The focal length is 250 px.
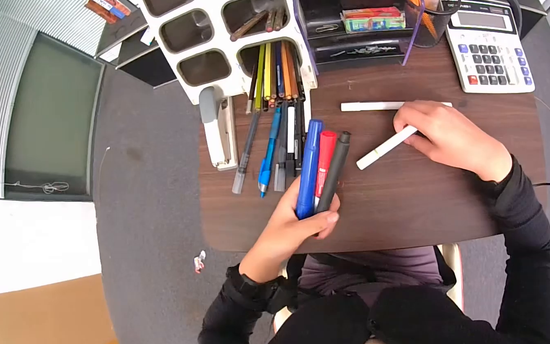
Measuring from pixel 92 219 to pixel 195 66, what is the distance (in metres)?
1.957

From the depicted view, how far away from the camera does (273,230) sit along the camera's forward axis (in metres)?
0.291

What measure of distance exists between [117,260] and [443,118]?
2.066 metres

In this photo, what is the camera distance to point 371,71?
0.332m

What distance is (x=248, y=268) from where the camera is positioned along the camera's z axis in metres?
0.320

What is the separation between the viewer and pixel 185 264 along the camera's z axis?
4.292 feet

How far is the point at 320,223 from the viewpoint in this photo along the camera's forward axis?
26.4cm

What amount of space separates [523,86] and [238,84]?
473 millimetres

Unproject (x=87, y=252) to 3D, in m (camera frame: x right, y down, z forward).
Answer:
(-1.687, 0.695, 1.681)

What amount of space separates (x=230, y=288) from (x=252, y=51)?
1.103 feet

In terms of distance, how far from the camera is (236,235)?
0.390 meters

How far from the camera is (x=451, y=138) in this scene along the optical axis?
228 mm

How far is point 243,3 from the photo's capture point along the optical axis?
1.047ft

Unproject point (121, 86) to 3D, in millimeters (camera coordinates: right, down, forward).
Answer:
(-1240, -666, 1646)

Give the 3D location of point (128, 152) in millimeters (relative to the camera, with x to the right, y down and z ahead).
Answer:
(-1020, -130, 1524)

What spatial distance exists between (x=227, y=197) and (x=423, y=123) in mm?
298

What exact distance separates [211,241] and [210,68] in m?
0.295

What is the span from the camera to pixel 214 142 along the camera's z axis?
1.182 feet
